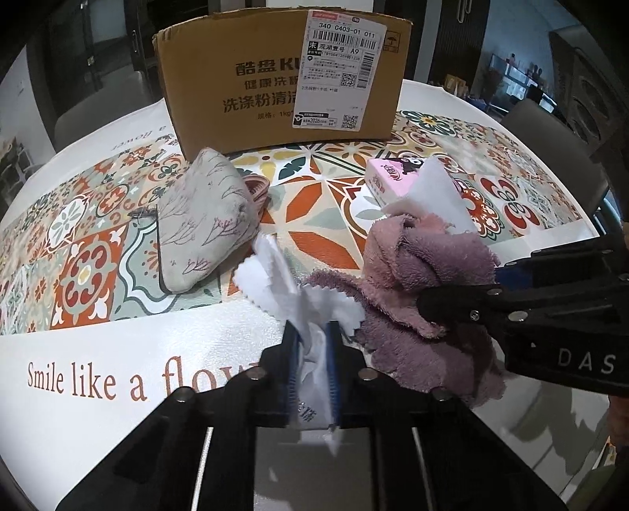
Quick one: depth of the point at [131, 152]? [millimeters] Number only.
250
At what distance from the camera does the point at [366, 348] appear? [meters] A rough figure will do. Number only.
0.12
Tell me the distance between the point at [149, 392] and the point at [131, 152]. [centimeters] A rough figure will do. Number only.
33
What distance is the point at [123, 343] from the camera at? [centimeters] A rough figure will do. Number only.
11
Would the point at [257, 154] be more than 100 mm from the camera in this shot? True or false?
true
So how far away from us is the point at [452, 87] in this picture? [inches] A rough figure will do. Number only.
61
